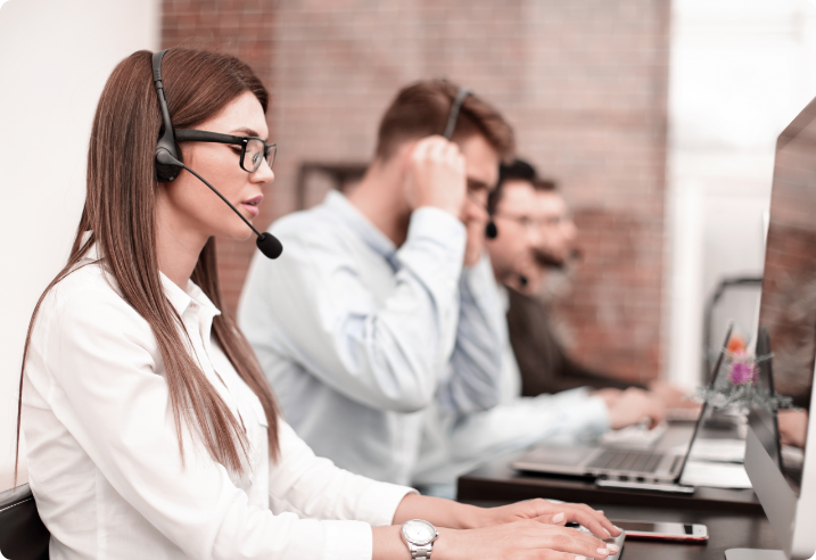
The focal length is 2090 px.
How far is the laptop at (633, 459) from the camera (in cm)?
294.5
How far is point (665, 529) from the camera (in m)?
2.61
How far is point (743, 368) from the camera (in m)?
2.71
